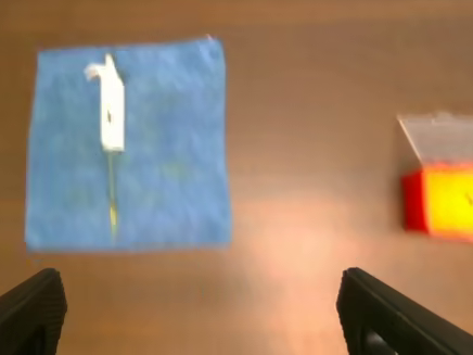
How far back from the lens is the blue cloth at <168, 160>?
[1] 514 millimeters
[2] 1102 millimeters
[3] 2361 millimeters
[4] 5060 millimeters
[1]
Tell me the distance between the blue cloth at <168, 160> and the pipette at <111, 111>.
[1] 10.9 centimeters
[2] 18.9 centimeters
[1]
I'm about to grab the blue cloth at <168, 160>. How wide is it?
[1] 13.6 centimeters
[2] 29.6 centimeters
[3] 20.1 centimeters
[2]
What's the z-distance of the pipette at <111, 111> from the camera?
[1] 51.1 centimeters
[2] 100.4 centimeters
[1]
